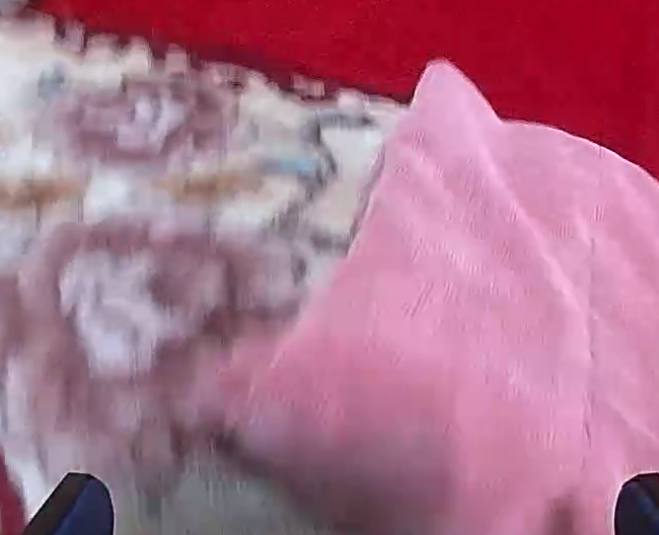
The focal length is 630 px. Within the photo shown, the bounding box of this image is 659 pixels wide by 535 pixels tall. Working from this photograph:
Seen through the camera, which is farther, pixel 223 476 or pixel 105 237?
pixel 105 237

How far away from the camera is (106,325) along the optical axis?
0.206 metres

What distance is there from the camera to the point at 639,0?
1.476ft

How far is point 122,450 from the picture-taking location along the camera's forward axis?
0.554 feet

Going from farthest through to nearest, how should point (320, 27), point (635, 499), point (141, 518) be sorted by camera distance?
point (320, 27) → point (141, 518) → point (635, 499)

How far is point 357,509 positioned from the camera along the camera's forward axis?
0.523 feet

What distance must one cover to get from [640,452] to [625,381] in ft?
0.102

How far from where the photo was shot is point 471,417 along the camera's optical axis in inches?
6.48

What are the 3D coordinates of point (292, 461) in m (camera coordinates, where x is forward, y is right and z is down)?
(0.167, -0.011, 0.054)

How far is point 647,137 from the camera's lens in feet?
1.470

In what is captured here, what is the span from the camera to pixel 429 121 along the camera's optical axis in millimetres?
276

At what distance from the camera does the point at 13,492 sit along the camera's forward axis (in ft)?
0.503

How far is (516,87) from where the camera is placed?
0.466m

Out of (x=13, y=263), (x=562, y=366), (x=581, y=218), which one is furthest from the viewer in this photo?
(x=581, y=218)

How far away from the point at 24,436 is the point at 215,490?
0.202 feet

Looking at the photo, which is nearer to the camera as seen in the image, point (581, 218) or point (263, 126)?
point (581, 218)

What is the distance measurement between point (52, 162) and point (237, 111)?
0.124 m

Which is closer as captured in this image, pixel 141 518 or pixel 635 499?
pixel 635 499

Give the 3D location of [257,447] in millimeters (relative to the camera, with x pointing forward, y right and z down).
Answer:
(172, -21, 51)

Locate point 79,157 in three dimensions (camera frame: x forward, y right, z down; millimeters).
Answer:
(299, -129, -57)

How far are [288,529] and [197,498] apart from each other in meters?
0.027

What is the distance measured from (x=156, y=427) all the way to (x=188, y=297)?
0.058m

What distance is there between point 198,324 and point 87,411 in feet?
0.166
